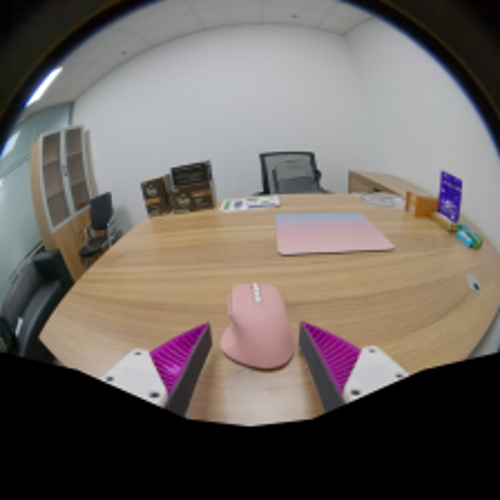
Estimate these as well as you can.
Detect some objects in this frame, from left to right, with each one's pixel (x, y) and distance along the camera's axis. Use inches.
- black mesh office chair: [101, 215], 65.7 in
- black cardboard box: [155, 190], 25.3 in
- black cardboard box: [195, 172], 24.1 in
- black cardboard box: [197, 197], 25.3 in
- pink computer mouse: [257, 335], 7.0 in
- black mesh office chair: [291, 172], 49.6 in
- pink mouse pad: [318, 233], 16.6 in

